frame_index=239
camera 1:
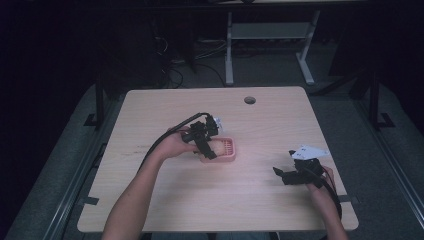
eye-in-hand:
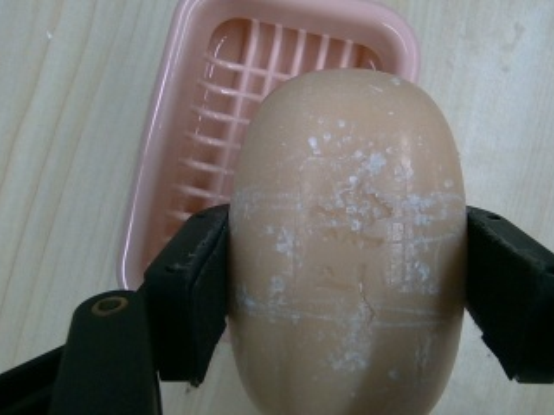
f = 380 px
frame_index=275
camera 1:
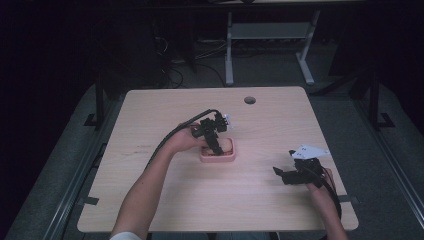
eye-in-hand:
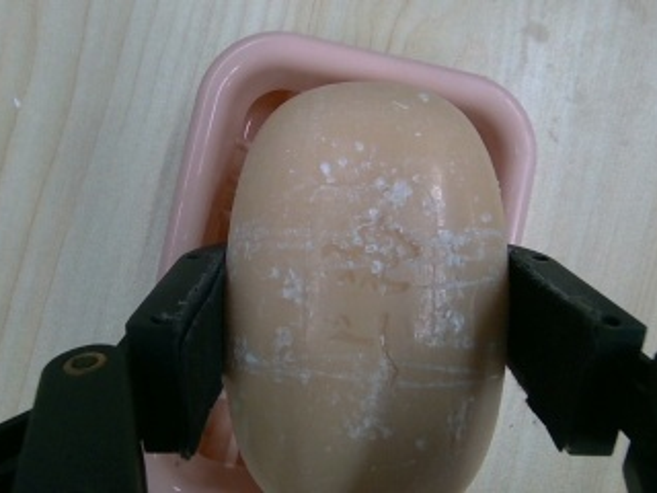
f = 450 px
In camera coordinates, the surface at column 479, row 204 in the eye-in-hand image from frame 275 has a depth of 8 cm.
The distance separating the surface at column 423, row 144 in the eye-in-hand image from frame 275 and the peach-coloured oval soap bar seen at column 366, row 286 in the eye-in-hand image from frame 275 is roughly 3 cm.
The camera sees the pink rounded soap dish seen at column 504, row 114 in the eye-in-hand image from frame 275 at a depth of 11 cm.
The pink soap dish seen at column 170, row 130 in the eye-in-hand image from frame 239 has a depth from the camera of 13 cm.
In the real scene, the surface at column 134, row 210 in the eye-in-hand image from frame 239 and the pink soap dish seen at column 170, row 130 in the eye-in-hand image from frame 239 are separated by 3 cm, point to point.
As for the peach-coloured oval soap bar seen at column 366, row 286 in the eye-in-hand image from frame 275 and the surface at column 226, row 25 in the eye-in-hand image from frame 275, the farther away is the surface at column 226, row 25 in the eye-in-hand image from frame 275.
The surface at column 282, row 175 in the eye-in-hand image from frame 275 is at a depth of 8 cm.
